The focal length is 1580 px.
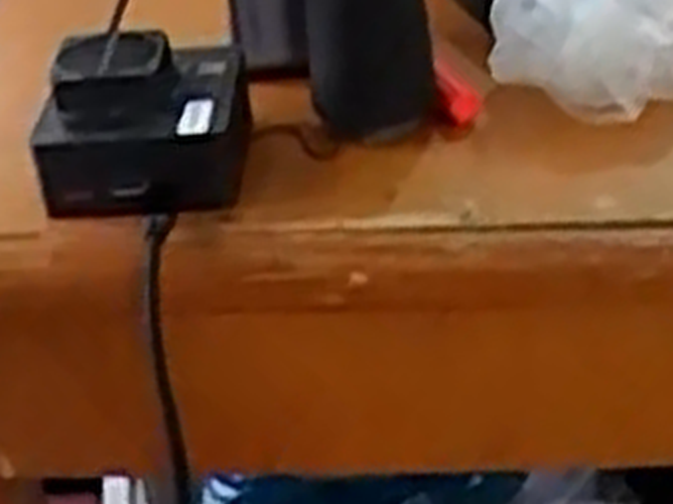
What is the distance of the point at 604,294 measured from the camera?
1.833 ft

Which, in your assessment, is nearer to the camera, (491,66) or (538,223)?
(538,223)

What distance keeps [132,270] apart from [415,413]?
0.394 ft

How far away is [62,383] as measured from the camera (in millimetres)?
624

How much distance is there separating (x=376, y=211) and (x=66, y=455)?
162 mm

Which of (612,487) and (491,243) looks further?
(612,487)

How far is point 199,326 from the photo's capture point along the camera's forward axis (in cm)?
59.3

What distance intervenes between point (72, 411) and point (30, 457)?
29 millimetres

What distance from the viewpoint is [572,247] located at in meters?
0.557

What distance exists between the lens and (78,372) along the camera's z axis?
0.620m

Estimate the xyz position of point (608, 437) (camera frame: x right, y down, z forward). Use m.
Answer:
(0.105, 0.072, 0.605)

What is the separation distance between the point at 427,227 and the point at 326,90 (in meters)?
0.086

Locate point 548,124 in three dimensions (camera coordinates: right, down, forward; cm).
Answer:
(8.6, -5.2, 63.7)

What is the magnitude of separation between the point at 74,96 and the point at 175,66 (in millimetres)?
46

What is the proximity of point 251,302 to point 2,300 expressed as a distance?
9.8 cm

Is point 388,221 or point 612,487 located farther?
point 612,487

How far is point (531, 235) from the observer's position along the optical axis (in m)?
0.565

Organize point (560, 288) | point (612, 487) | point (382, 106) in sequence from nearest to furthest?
point (560, 288), point (382, 106), point (612, 487)

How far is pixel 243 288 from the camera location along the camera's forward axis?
0.578 meters

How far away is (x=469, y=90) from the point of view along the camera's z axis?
645 mm

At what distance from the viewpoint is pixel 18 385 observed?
63.1 cm

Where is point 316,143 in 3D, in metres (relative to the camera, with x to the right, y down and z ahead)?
(-0.008, -0.043, 0.630)

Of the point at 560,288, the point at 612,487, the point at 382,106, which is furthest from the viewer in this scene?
the point at 612,487
